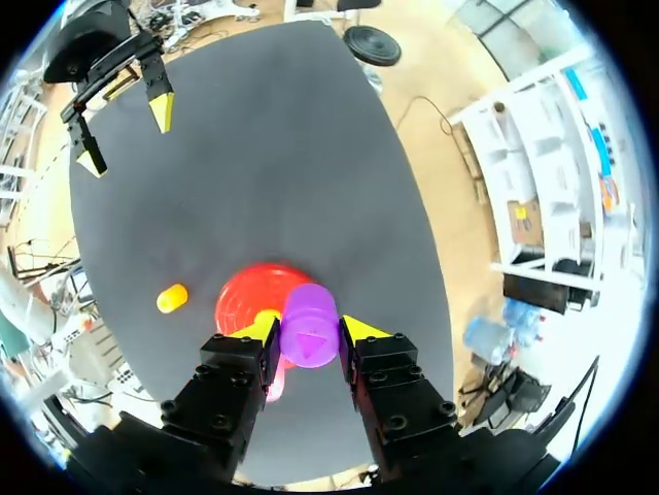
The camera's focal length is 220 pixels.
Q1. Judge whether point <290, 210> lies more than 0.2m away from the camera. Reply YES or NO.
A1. YES

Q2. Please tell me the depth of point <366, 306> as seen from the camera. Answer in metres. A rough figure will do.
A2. 0.33

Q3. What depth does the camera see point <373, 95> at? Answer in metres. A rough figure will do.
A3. 0.31

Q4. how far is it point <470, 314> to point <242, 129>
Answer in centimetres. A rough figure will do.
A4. 167

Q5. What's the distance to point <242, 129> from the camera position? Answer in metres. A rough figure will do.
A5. 0.29

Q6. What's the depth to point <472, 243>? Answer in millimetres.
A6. 1168

